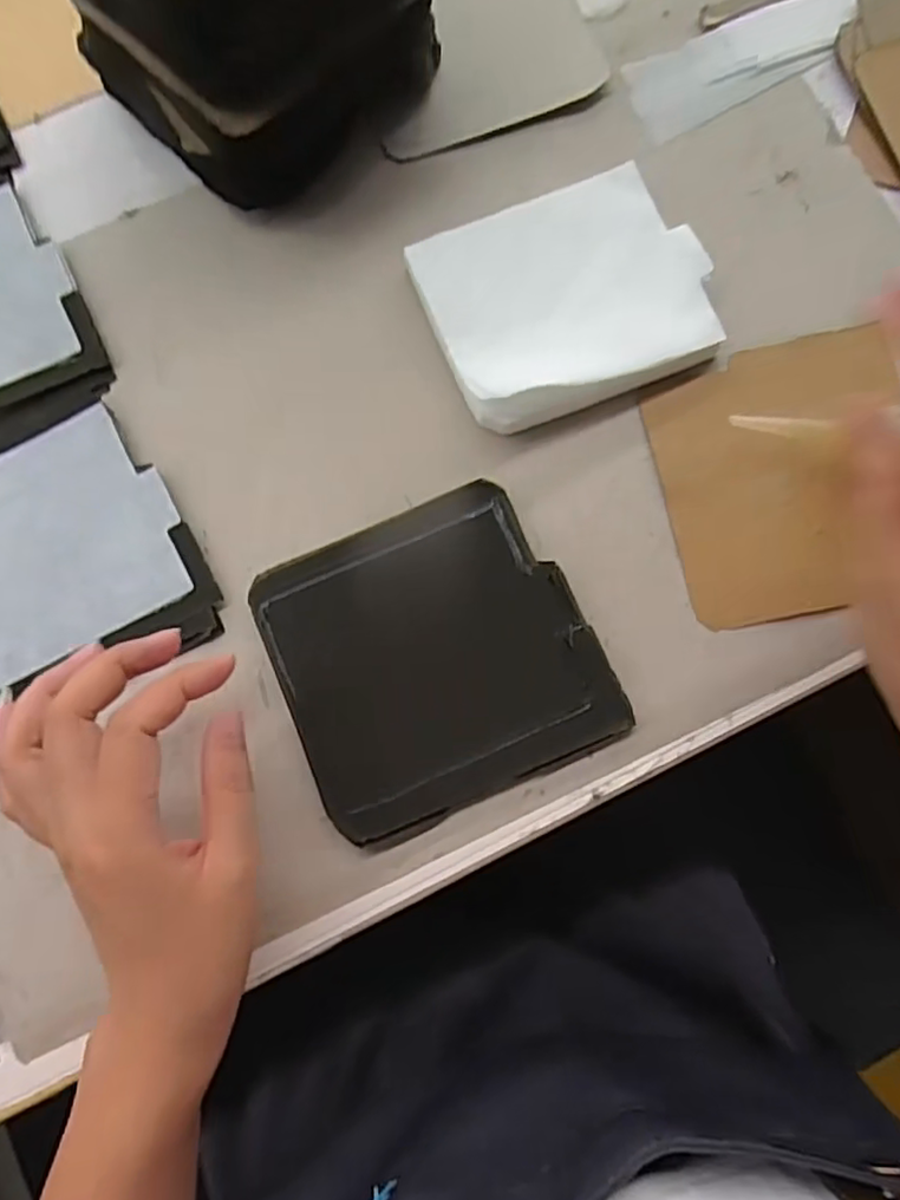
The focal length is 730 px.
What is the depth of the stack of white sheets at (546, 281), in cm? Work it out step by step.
Edge pixels: (441, 349), (706, 250)
Physical size ≈ 14.0 cm
Apparent size = sqrt((706 - 441)^2 + (349 - 250)^2) = 283 px
Distance from the camera = focal length * physical size / apparent size = 730 * 14.0 / 283 = 36.1 cm
